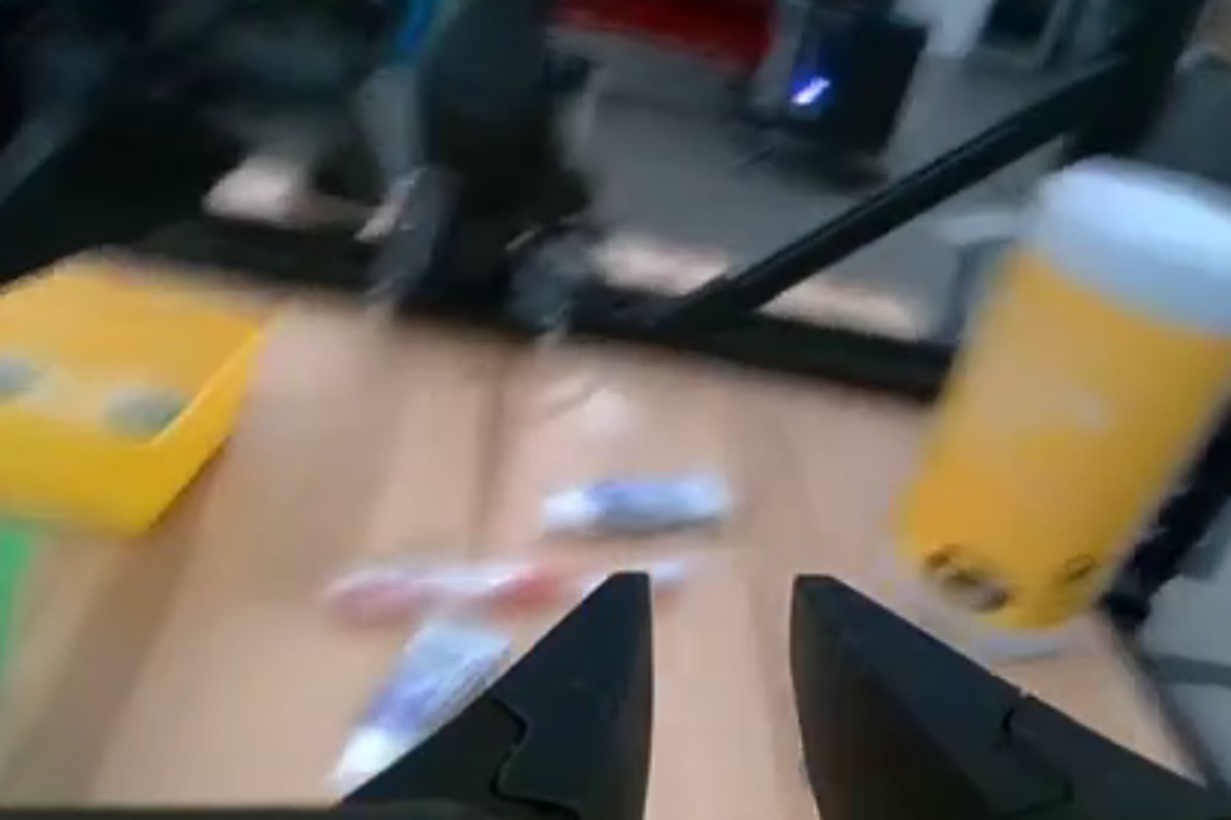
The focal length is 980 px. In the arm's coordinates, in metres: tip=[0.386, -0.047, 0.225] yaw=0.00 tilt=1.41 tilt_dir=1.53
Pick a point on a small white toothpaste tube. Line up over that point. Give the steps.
Small white toothpaste tube: pixel (445, 671)
Going straight down, the gripper lands: below the image
Gap right in the image ≈ -0.041 m
Gap up in the image ≈ 0.200 m
Image right, in the arm's axes = (cos(yaw), sin(yaw)) = (cos(0.00), sin(0.00)) = (1.000, 0.000)
Image up, in the arm's axes = (-sin(yaw), cos(yaw)) = (0.000, 1.000)
Move = gap right × image right + gap up × image up = -0.041 × (1.000, 0.000) + 0.200 × (0.000, 1.000) = (-0.041, 0.200) m
Target = tip + move = (0.386, -0.047) + (-0.041, 0.200) = (0.345, 0.153) m
Distance to move = √((-0.041)² + 0.200²) = 0.204 m
Lined up already (within 0.02 m)? 0.204 ≥ 0.02, so no
